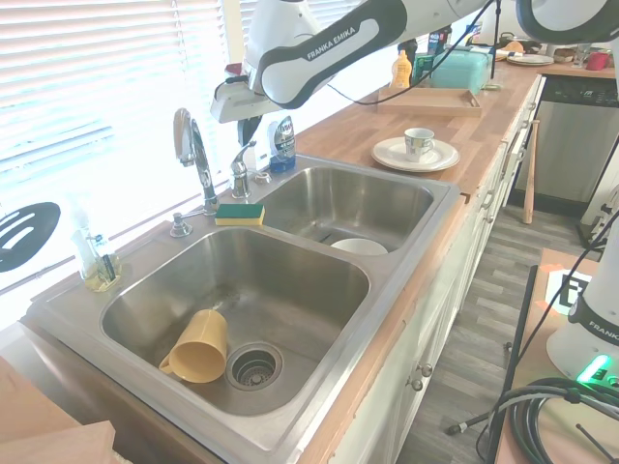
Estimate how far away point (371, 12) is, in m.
0.52
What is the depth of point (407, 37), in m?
0.55
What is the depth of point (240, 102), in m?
0.77
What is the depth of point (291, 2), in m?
0.63
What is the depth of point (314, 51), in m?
0.57
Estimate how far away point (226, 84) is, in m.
0.72
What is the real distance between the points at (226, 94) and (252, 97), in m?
0.07
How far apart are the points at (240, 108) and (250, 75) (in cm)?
7.2
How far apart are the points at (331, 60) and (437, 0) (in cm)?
16.0
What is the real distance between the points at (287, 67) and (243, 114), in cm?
22.6
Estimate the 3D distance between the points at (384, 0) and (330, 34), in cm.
8.5
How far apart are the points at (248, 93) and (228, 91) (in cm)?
4.3
